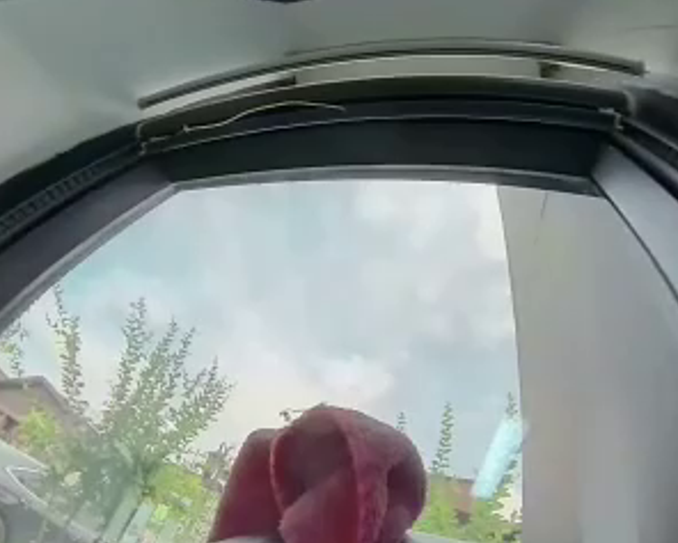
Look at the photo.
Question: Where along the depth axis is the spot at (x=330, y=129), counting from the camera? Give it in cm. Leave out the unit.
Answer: 44.0

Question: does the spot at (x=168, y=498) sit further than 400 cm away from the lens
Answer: Nope

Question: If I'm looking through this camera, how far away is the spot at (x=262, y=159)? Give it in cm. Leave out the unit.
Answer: 50.7

